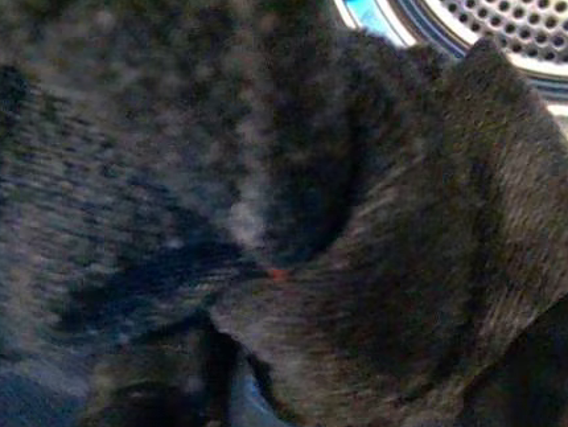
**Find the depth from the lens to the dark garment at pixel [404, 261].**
Approx. 5.3 cm

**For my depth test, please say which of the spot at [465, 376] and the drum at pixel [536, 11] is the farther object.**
The drum at pixel [536, 11]

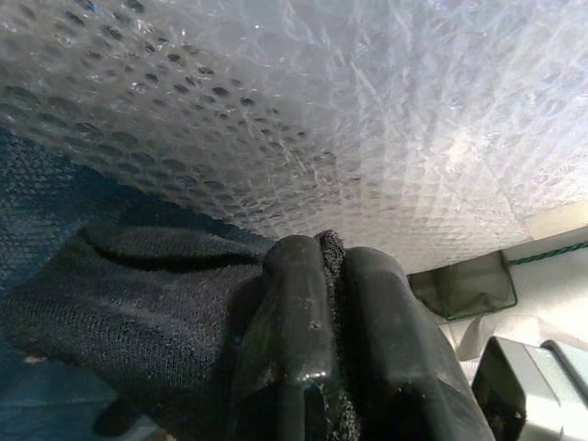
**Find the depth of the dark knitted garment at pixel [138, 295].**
Approx. 10.6 cm

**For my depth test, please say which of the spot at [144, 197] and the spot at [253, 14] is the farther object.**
The spot at [144, 197]

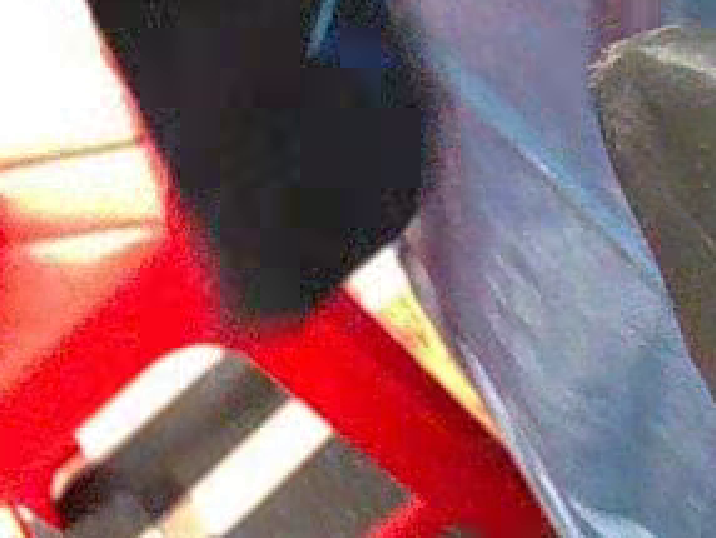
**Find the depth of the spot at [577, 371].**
Approx. 37.3 cm

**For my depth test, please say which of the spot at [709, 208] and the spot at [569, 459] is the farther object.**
The spot at [569, 459]

